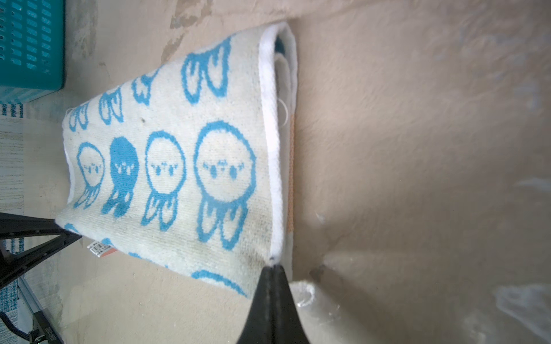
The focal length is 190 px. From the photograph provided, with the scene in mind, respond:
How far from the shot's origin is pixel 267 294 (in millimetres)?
74

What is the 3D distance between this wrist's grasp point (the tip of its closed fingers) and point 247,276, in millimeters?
15

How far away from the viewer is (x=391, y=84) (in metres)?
0.083

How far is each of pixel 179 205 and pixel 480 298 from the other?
0.155 metres

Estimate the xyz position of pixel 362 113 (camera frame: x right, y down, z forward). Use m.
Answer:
(0.041, -0.024, 0.088)

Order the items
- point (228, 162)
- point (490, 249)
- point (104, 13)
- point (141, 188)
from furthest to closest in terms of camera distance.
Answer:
point (104, 13)
point (141, 188)
point (228, 162)
point (490, 249)

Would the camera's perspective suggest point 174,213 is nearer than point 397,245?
No

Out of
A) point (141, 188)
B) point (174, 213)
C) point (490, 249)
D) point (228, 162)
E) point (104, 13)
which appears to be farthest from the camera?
point (104, 13)

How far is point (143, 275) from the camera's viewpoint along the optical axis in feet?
0.611

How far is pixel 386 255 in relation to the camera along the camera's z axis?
0.085 meters

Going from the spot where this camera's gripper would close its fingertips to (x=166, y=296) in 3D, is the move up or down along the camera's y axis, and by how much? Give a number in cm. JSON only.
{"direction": "down", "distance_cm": 5.2}

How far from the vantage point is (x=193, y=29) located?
0.475 ft

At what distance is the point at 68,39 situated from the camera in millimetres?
285

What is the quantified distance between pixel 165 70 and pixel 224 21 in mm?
50

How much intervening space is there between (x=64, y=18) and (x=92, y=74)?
140mm

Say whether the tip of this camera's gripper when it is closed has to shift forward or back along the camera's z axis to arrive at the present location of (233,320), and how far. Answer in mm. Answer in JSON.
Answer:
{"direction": "forward", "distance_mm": 35}

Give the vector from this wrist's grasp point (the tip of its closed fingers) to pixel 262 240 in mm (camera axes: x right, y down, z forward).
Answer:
(-4, -16, 6)

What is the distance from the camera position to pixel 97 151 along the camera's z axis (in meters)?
0.188

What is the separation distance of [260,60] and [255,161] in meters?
0.045

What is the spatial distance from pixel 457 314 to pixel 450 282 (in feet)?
0.037

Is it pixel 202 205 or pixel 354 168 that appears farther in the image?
pixel 202 205

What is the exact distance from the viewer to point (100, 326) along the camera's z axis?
9.43 inches

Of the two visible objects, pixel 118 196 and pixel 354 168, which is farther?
pixel 118 196

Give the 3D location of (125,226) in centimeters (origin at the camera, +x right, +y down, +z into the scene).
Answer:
(-11.8, 4.3, 15.6)

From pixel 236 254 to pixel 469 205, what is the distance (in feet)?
0.341

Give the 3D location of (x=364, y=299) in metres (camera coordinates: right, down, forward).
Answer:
(0.042, 0.056, 0.089)

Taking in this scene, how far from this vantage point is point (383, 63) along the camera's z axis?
0.084m
